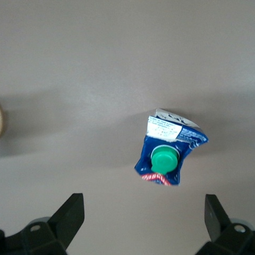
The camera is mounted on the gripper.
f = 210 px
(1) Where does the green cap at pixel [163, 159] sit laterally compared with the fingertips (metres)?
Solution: Right: 0.017 meters.
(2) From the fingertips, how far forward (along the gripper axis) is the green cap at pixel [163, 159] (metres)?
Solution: 0.074 meters.
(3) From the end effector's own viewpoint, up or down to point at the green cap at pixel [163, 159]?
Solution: Up.
